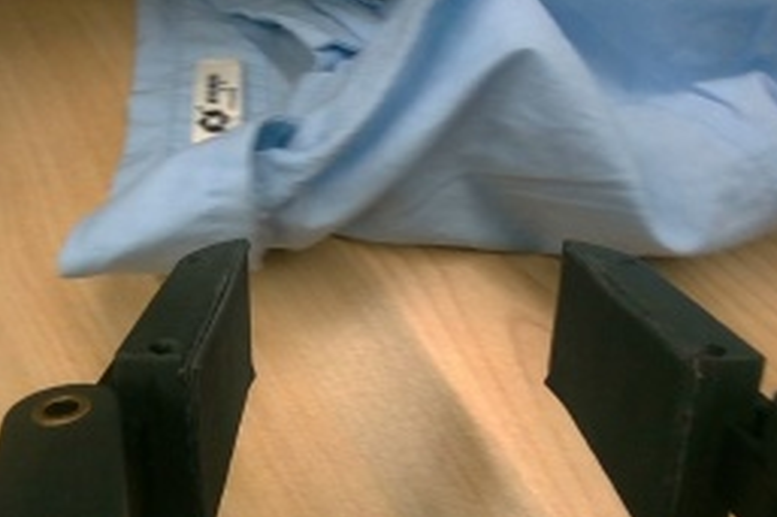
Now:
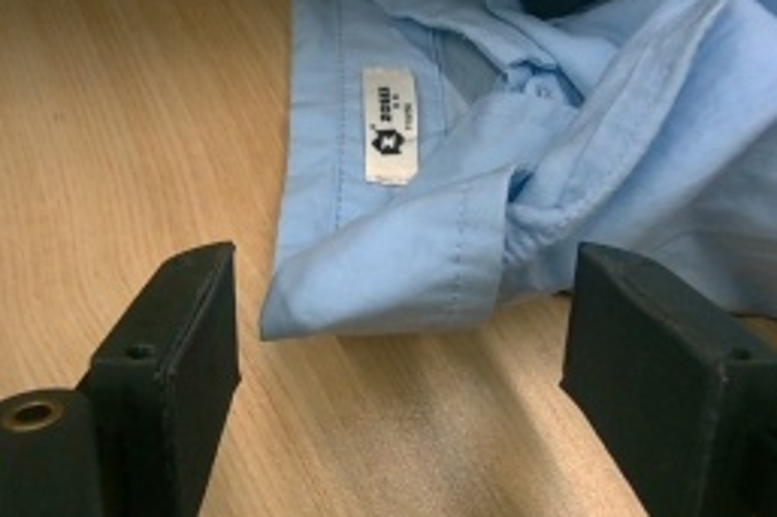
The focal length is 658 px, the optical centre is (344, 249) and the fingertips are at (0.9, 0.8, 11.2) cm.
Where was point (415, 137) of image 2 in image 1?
[238, 116]
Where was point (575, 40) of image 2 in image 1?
[379, 24]
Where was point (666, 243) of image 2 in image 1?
[442, 187]
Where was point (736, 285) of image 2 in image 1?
[507, 223]
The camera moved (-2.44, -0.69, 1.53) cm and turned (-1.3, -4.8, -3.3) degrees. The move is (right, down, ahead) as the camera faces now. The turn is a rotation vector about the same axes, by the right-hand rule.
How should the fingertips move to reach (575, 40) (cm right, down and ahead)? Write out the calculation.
Match in image 1: (379, 24)
Lens distortion: small
Without the rotation = (379, 24) rotated by (1.3, 4.8, 3.3) degrees = (449, 9)
Parallax in x = 449 - 575 = -126 px
Pixels from centre = 449 - 344 = 105 px
Depth = (focal length * move right - pixels from centre * move ahead) / parallax = (658 * (-2.44) - 105 * 1.53) / (-126) = (-1605.52 - 160.65) / (-126) = -1766.17 / (-126) = 14.0 cm
Right of the camera = (x - centre x) * depth / focal length = (575 - 344) * 14.0 / 658 = 4.9 cm
Down from the camera = (y - centre y) * depth / focal length = (40 - 249) * 14.0 / 658 = -4.4 cm
From the fingertips = (right, down, depth) - fingertips = (4.9, -4.4, 14.0) - (0.9, 0.8, 11.2) = (4.0, -5.2, 2.8) cm
Between the fingers? no
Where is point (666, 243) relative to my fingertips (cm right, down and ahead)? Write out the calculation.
Match in image 1: (442, 187)
Lens distortion: small
Without the rotation = (442, 187) rotated by (1.3, 4.8, 3.3) degrees = (503, 178)
Parallax in x = 503 - 666 = -163 px
Pixels from centre = 503 - 344 = 159 px
Depth = (focal length * move right - pixels from centre * move ahead) / parallax = (658 * (-2.44) - 159 * 1.53) / (-163) = (-1605.52 - 243.27) / (-163) = -1848.79 / (-163) = 11.3 cm
Right of the camera = (x - centre x) * depth / focal length = (666 - 344) * 11.3 / 658 = 5.5 cm
Down from the camera = (y - centre y) * depth / focal length = (243 - 249) * 11.3 / 658 = -0.1 cm
From the fingertips = (right, down, depth) - fingertips = (5.5, -0.1, 11.3) - (0.9, 0.8, 11.2) = (4.6, -0.9, 0.1) cm
Between the fingers? maybe
